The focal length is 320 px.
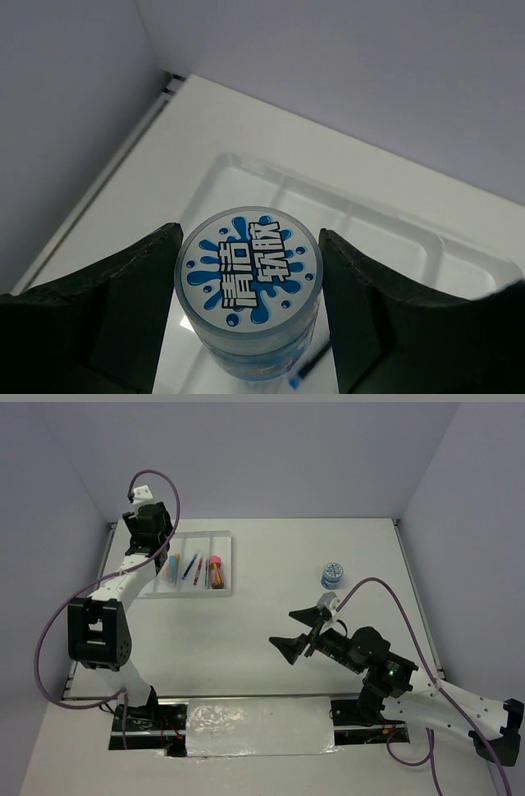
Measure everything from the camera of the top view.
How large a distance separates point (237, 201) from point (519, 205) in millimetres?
340

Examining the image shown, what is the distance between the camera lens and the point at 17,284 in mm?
351

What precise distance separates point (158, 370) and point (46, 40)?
0.33 metres

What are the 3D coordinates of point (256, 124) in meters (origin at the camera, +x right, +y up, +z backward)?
(-0.007, 0.099, -0.429)

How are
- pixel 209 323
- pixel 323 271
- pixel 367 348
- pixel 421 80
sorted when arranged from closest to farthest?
pixel 367 348, pixel 209 323, pixel 323 271, pixel 421 80

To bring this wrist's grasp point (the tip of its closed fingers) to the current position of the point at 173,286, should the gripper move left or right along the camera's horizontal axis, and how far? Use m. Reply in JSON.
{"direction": "left", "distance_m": 0.032}

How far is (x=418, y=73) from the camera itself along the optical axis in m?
0.30

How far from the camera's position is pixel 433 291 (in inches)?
3.11

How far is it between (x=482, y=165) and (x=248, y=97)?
301 mm

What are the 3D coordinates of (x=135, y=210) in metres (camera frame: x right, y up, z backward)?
(-0.149, -0.012, -0.378)

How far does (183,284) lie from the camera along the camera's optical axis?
124 millimetres

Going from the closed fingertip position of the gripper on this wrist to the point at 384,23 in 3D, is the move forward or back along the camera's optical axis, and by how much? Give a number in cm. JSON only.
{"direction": "forward", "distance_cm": 12.5}

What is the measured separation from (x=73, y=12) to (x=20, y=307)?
36.7cm

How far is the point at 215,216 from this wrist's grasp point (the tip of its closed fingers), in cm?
1.8

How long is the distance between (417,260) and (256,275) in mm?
285

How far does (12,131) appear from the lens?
0.31 meters

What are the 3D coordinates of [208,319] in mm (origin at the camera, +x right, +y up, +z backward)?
(-20, -43, -115)

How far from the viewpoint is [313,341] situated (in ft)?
1.04

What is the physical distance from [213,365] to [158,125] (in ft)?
0.98

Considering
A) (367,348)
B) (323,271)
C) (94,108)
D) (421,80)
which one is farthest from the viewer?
(94,108)

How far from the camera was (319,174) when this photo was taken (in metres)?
0.40

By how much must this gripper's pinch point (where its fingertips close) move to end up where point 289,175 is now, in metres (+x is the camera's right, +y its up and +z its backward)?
(0.036, 0.044, -0.214)

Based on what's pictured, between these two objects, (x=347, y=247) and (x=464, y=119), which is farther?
(x=464, y=119)

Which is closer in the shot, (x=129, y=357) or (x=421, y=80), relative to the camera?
(x=129, y=357)

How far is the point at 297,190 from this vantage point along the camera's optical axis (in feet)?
1.25

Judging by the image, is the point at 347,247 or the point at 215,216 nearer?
the point at 347,247

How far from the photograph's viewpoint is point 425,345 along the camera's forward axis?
54 millimetres
